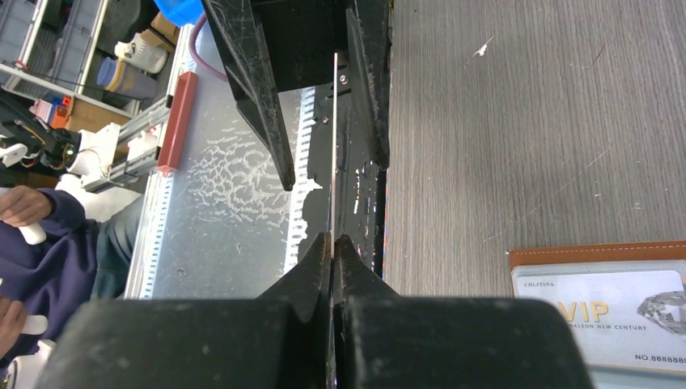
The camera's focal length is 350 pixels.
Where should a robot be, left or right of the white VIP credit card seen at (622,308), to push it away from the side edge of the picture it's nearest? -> right
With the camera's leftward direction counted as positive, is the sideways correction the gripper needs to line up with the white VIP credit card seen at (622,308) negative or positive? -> negative
